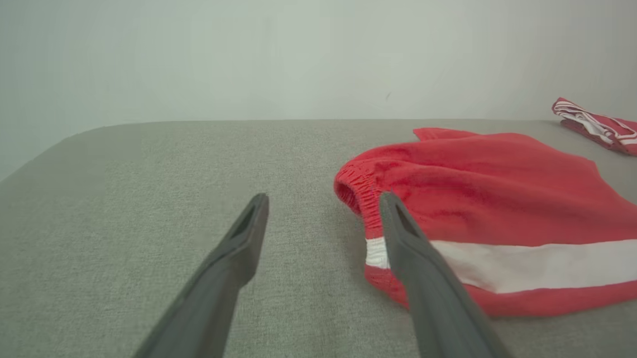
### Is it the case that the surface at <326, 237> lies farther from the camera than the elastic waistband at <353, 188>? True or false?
True.

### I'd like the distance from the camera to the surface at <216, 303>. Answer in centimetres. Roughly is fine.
About 7 cm.

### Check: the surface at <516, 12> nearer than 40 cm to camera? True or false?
False.

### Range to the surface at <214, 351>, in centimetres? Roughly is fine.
About 6 cm.

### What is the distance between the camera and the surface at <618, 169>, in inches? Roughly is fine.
About 15 in.

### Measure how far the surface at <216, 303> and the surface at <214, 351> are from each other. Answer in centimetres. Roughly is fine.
About 1 cm.

